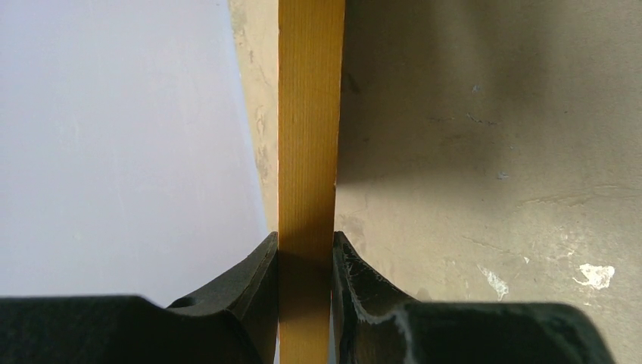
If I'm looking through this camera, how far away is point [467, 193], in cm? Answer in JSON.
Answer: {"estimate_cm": 27.0}
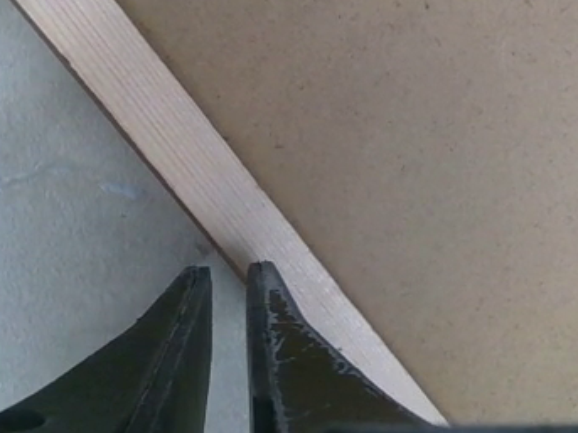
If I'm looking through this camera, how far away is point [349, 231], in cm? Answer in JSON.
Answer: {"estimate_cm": 17.2}
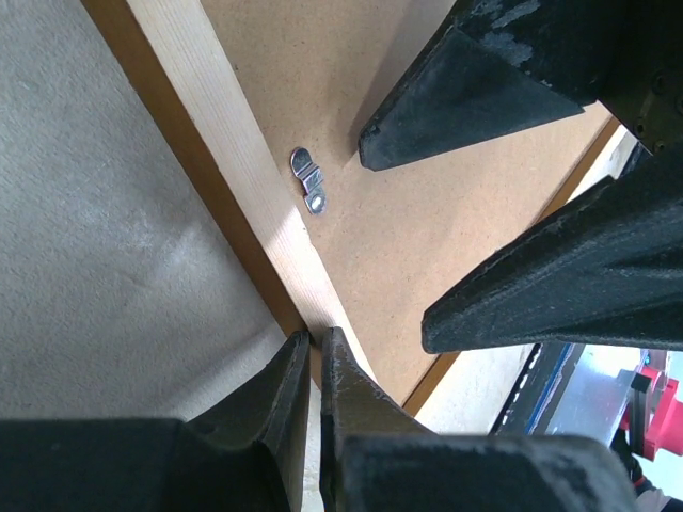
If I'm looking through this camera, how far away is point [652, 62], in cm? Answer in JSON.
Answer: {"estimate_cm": 12.0}
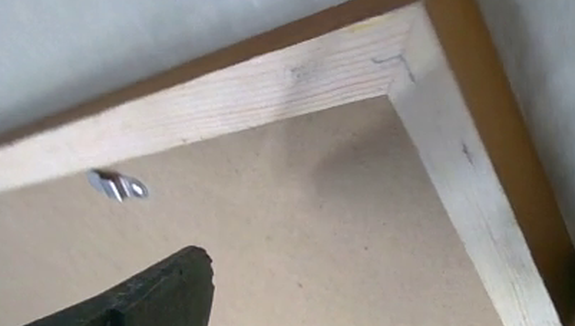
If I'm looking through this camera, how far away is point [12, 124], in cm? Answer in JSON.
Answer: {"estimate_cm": 24.3}
